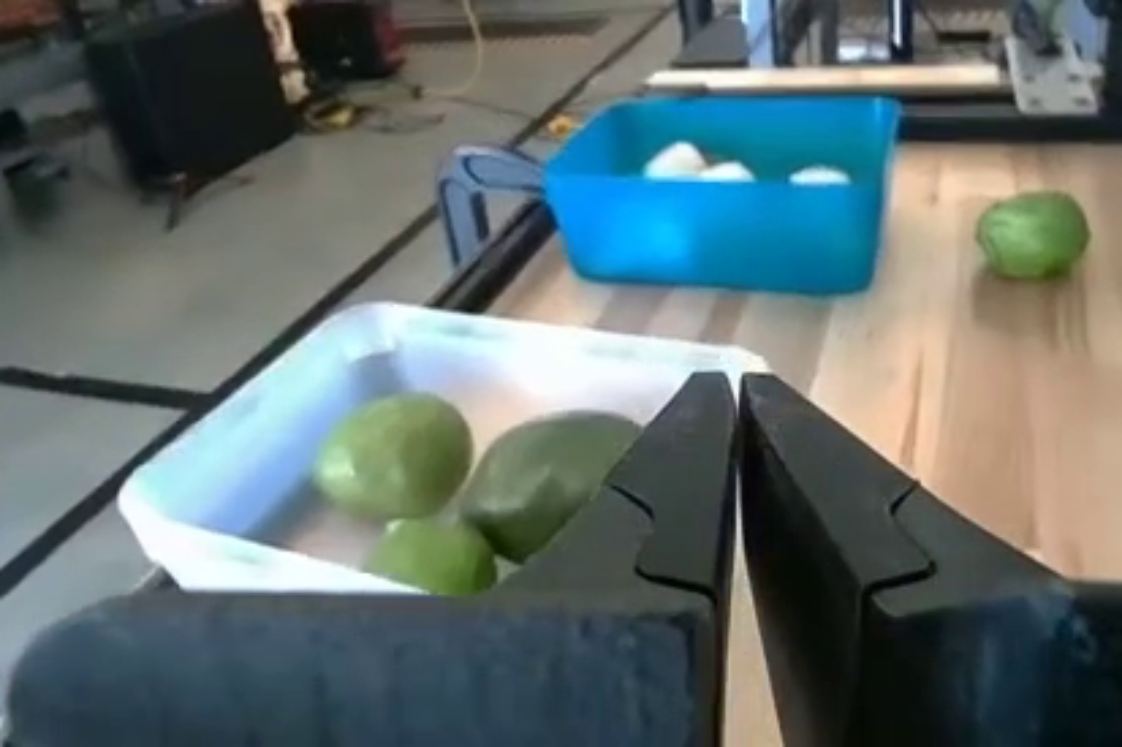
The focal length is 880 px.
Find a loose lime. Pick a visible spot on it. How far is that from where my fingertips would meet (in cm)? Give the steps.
Where the fingertips would meet: pixel (742, 419), depth ≈ 11.0 cm
Loose lime: pixel (1033, 234), depth ≈ 43.4 cm
Ahead = object depth - fingertip depth = 43.4 - 11.0 = 32.4 cm
Right of the fingertips ≈ 17.5 cm
Down from the fingertips ≈ -3.4 cm
Total distance = √(ahead² + right² + down²) = √(32.4² + 17.5² + (-3.4)²) = 37.0 cm
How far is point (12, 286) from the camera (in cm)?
275.8
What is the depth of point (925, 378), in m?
0.387
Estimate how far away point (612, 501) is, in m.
0.071
